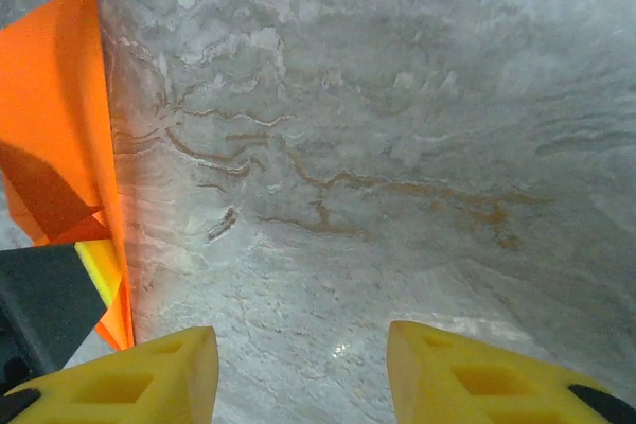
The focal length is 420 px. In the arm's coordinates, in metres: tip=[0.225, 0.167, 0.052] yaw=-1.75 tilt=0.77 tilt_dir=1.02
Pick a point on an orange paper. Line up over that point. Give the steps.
Orange paper: at (59, 127)
Spot straight below the gripper: (388, 288)
Error right in the image ≈ -0.206 m
Error up in the image ≈ 0.045 m
Image right, in the arm's axes = (cos(yaw), sin(yaw)) = (cos(-1.75), sin(-1.75)) = (-0.178, -0.984)
Image up, in the arm's axes = (-sin(yaw), cos(yaw)) = (0.984, -0.178)
Move = error right × image right + error up × image up = -0.206 × (-0.178, -0.984) + 0.045 × (0.984, -0.178) = (0.081, 0.195) m
Goal = tip + move = (0.225, 0.167) + (0.081, 0.195) = (0.306, 0.362) m
Length of the move = √(0.081² + 0.195²) = 0.211 m
Lined up before moving (within 0.02 m)? 0.211 ≥ 0.02, so no
